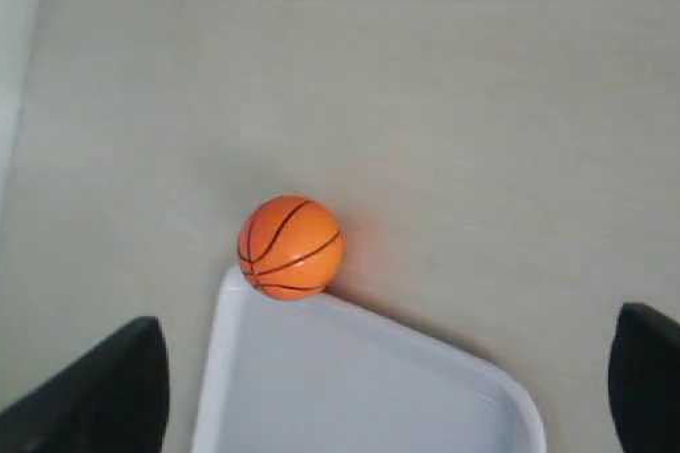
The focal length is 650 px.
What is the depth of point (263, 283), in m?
0.329
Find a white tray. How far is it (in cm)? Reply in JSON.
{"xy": [364, 424], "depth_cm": 35.0}
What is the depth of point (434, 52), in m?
0.343
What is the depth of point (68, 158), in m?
0.713
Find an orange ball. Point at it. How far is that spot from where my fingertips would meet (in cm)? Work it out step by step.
Where the fingertips would meet: at (384, 356), depth ≈ 12.0 cm
Orange ball: at (290, 245), depth ≈ 32.5 cm
Ahead = object depth - fingertip depth = 32.5 - 12.0 = 20.5 cm
Right of the fingertips ≈ -4.8 cm
Down from the fingertips ≈ -0.1 cm
Straight-line distance = √(ahead² + right² + down²) = √(20.5² + (-4.8)² + (-0.1)²) = 21.1 cm
